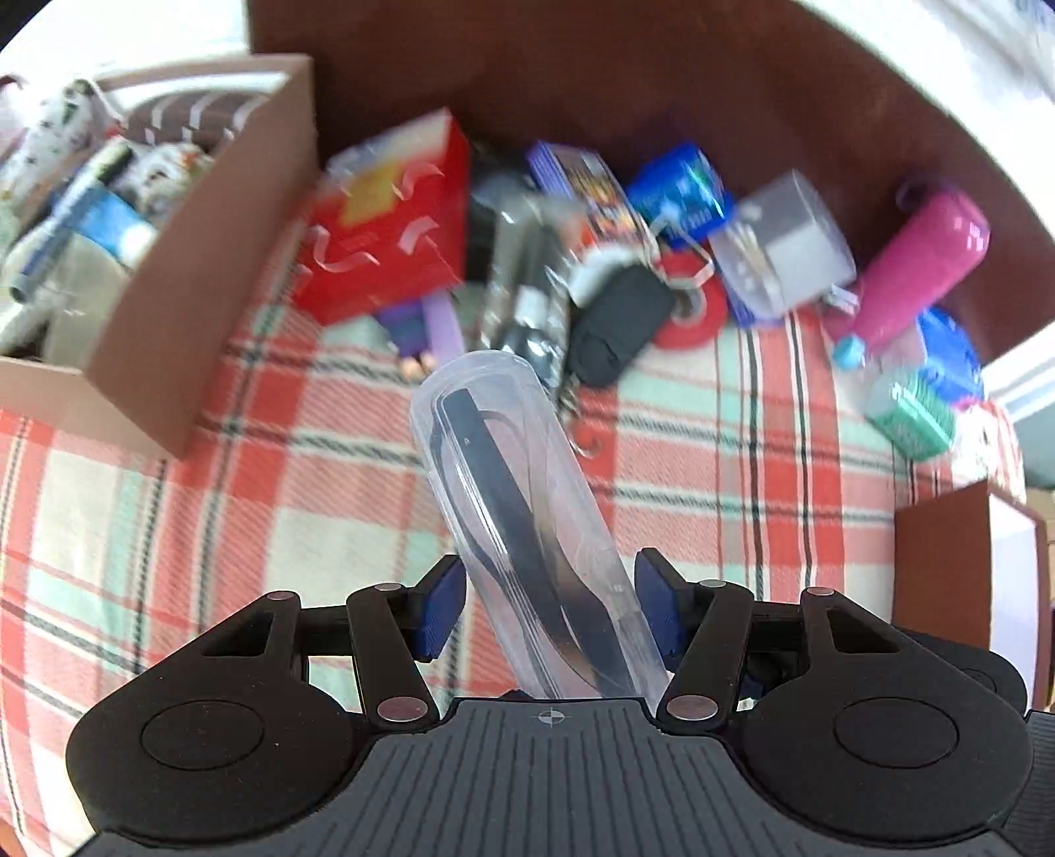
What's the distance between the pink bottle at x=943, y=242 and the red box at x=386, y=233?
0.394 m
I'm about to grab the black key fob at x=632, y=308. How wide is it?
0.045 m
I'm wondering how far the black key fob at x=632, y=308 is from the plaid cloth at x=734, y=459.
0.132 m
